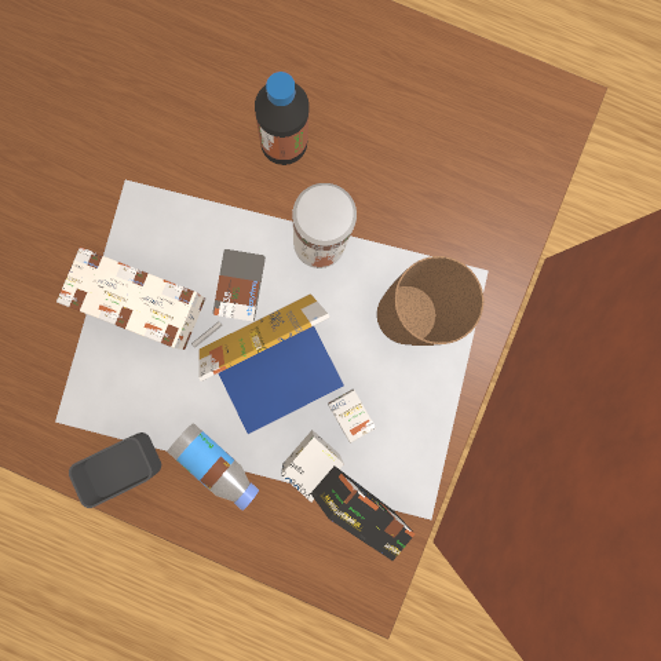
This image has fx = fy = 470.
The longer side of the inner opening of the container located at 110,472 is 8.4 centimeters.
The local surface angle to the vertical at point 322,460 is 90 degrees.
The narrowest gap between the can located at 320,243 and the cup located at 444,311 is 6.7 centimeters.
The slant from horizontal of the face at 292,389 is 0 degrees.
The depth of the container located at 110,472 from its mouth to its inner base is 3.6 centimeters.
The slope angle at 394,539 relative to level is 33 degrees.
